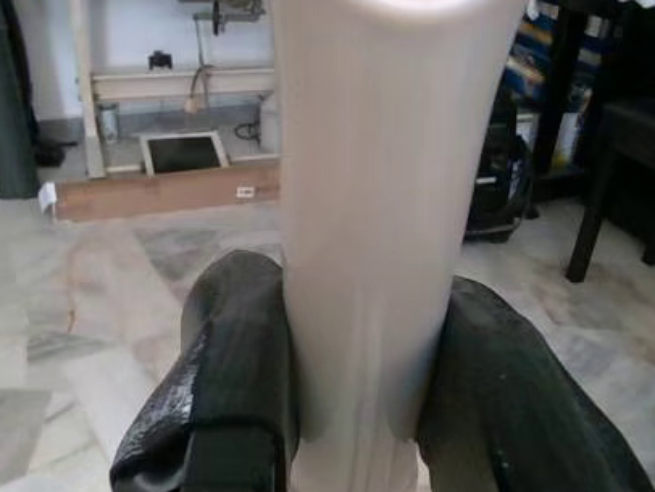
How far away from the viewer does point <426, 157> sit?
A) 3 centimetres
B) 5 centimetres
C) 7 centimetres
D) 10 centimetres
C
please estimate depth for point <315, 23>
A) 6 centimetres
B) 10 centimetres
A
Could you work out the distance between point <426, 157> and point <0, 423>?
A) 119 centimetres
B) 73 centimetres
A
